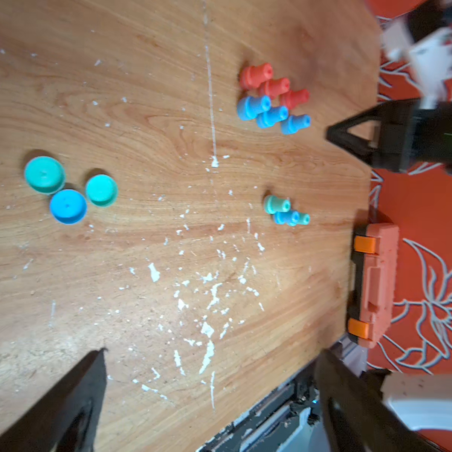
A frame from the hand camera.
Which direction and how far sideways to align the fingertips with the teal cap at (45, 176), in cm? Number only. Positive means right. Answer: -12.6
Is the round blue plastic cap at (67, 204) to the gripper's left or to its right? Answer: left
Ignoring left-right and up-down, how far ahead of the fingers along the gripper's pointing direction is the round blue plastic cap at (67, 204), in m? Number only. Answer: 0.127
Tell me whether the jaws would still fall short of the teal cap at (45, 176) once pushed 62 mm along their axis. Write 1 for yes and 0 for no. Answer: 1
